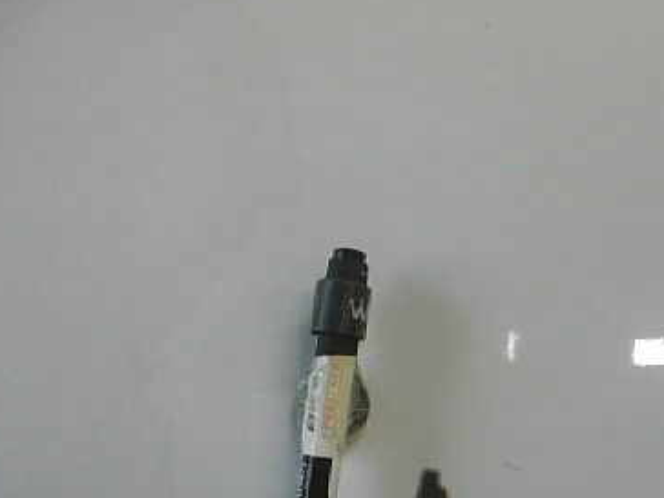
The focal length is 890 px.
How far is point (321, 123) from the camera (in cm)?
37.0
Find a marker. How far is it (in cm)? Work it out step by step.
Position in the image: (342, 294)
Edges: (304, 420), (347, 425)
Apparent span = √((347 - 304)² + (425 - 420)²) = 43 px
Actual span ≈ 1.6 cm
Depth = focal length × actual span / apparent span = 890 × 1.6 / 43 = 33.1 cm
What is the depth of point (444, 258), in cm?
36.5
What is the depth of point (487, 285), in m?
0.363
